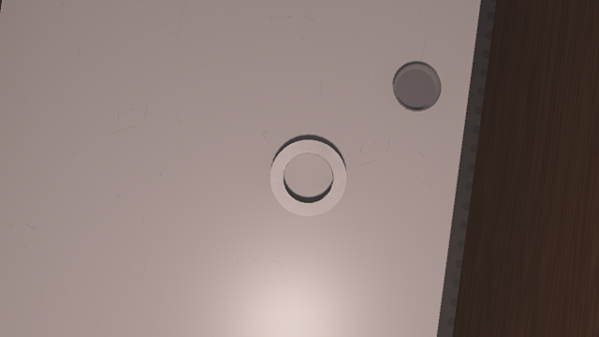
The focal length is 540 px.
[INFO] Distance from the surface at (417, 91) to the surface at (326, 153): 174 millimeters
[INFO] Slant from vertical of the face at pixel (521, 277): 0°
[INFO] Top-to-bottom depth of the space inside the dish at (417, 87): 12 millimeters
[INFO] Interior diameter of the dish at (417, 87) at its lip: 68 millimeters
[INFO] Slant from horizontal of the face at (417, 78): 0°
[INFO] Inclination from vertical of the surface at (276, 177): 90°
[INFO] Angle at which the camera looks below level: 89°
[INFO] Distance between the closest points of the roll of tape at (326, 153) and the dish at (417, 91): 122 millimeters
